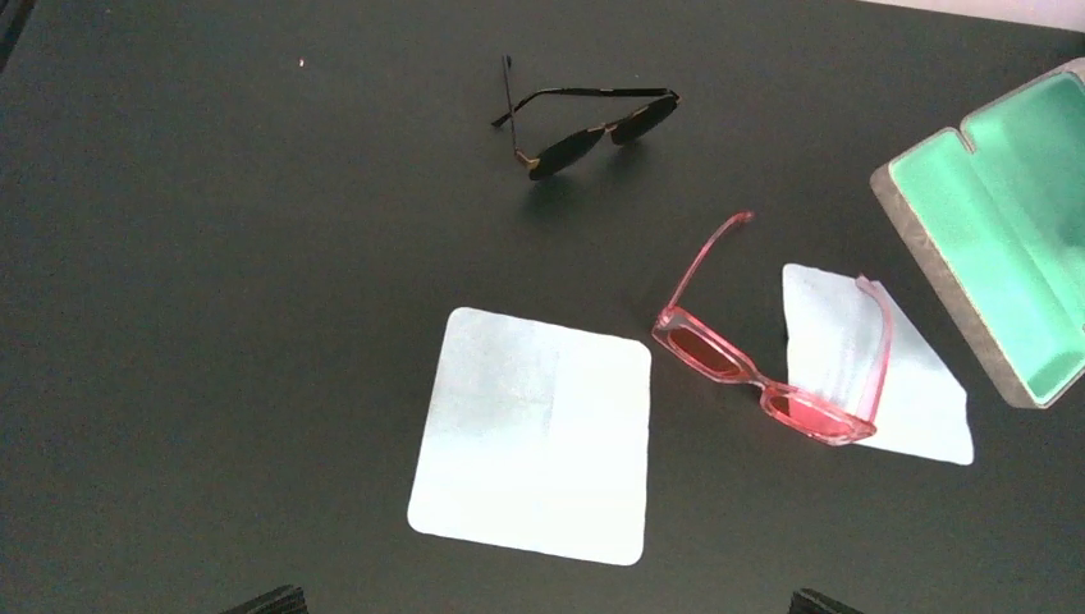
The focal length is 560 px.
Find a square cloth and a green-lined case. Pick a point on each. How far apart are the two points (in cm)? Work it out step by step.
Square cloth: pixel (532, 457), depth ≈ 32.8 cm
Green-lined case: pixel (982, 191), depth ≈ 33.6 cm
Difference in the image plane ≈ 31.7 cm
Depth difference = 33.6 - 32.8 = 0.8 cm
Distance = √(difference in the image plane² + depth difference²) = √(31.7² + 0.8²) = 31.7 cm
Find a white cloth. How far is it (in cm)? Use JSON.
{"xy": [834, 316], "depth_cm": 41.5}
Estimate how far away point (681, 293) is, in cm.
36.2
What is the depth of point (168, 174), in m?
0.366
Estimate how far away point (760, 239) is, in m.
0.436
